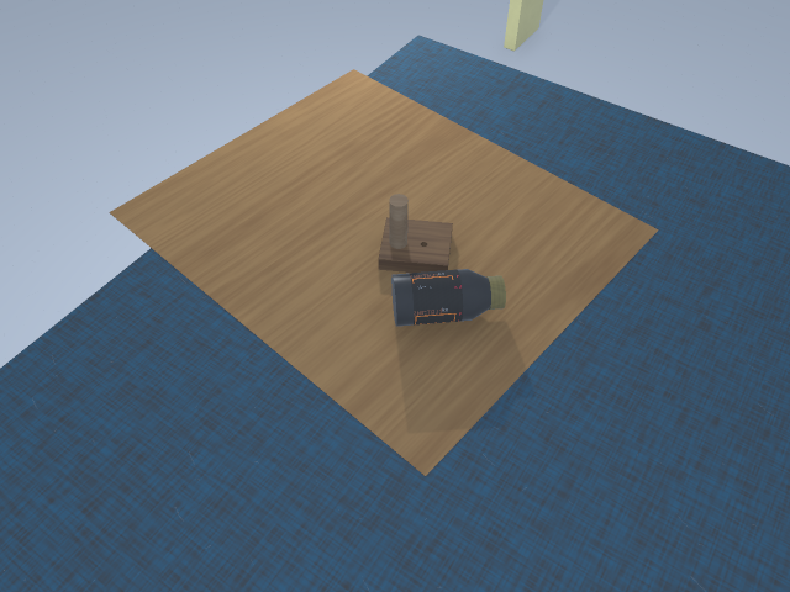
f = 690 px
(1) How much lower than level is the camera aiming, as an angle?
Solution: 50°
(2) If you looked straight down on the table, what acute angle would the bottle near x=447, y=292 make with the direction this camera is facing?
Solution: 84°
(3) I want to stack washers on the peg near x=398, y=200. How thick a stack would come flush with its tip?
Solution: 0.055 metres
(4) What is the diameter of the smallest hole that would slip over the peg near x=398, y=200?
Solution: 0.017 metres
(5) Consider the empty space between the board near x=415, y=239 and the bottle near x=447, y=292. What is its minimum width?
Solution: 0.022 metres
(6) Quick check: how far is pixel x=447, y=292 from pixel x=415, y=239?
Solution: 0.099 metres
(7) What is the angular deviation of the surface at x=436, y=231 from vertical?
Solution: 90°
